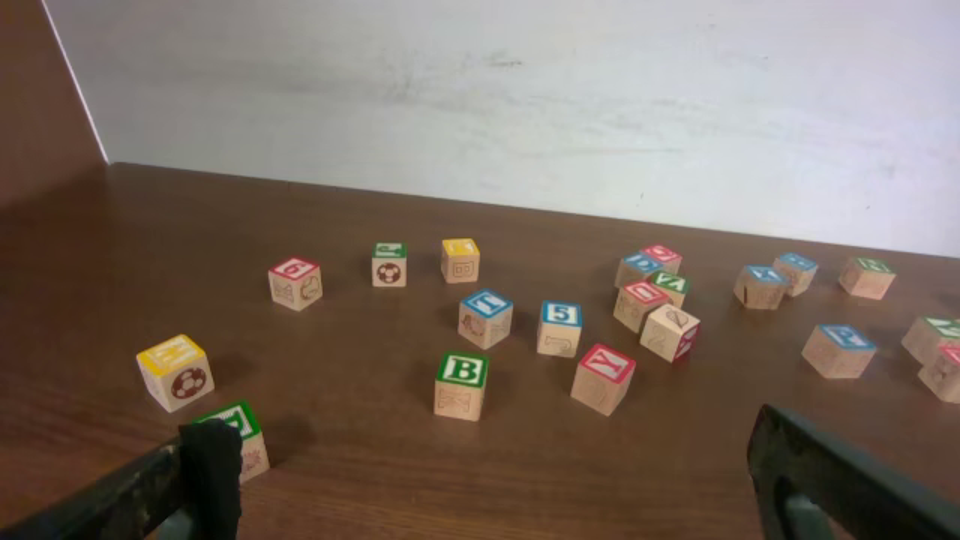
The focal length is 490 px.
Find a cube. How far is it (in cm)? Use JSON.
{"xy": [174, 366], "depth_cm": 29.8}
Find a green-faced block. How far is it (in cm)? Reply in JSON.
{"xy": [461, 366], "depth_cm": 31.9}
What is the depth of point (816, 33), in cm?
49.5
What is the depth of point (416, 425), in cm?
31.3
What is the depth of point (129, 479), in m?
0.069
